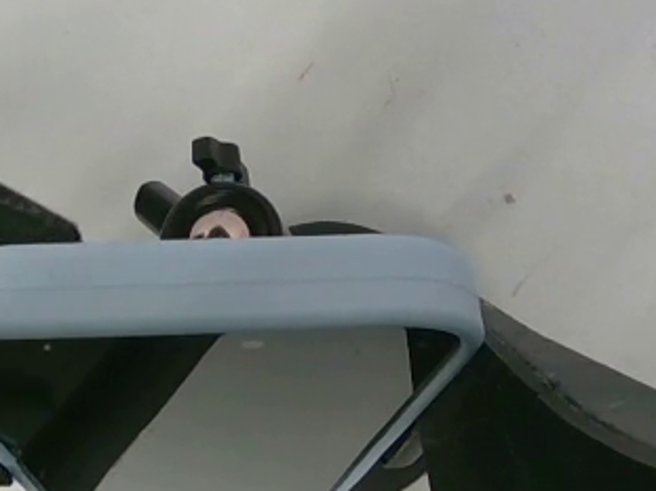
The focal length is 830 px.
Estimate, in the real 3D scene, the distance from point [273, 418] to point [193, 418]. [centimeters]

1.2 centimeters

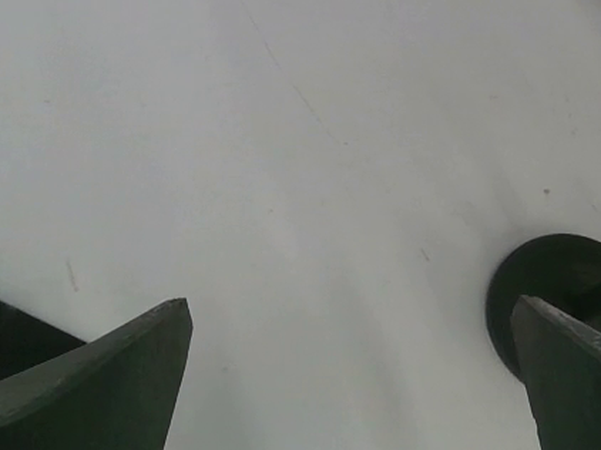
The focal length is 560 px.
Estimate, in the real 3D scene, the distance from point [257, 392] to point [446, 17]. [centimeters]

33.1 centimeters

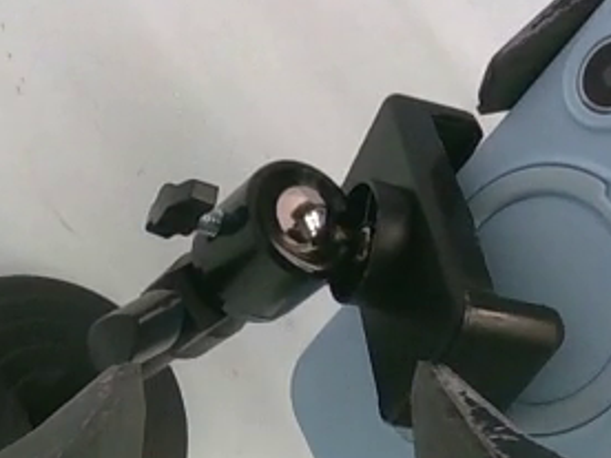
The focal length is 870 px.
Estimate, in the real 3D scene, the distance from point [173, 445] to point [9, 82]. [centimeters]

16.6 centimeters

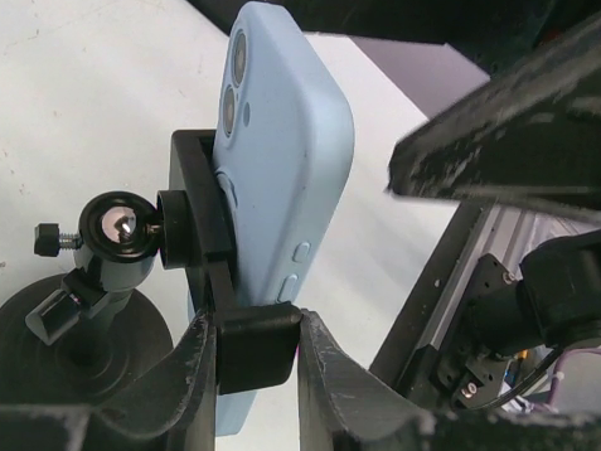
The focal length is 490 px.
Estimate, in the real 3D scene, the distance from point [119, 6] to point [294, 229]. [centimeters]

43.8 centimeters

